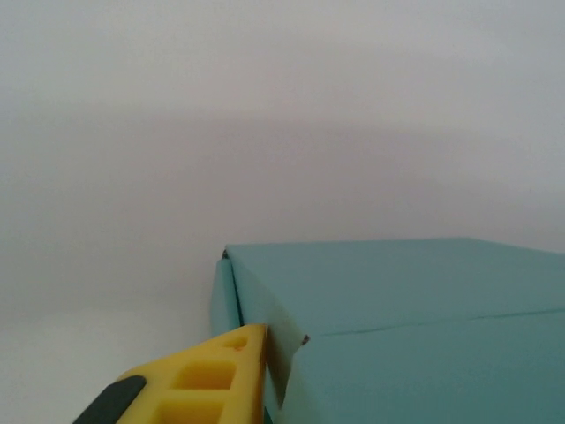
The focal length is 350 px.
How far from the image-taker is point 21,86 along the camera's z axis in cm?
17.2

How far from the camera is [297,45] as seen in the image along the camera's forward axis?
0.226 m

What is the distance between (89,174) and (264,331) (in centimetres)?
13.2

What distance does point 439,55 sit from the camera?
0.261 meters

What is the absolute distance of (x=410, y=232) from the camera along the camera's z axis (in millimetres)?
214

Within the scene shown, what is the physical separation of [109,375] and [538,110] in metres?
0.348

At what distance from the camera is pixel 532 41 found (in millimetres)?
298

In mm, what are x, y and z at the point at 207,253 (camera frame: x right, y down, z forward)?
(-37, 21, 177)

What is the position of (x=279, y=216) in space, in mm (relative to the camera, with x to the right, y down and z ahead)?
(0, 3, 193)

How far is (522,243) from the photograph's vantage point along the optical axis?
237mm

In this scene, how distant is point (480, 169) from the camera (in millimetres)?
244

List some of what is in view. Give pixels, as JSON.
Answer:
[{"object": "box", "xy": [397, 301]}]

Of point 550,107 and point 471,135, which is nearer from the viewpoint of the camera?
point 471,135

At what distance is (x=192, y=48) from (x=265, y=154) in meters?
0.077

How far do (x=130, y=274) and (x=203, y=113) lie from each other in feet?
0.312

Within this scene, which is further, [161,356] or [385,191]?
[385,191]

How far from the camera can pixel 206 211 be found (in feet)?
0.598

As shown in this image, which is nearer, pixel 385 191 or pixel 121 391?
pixel 121 391
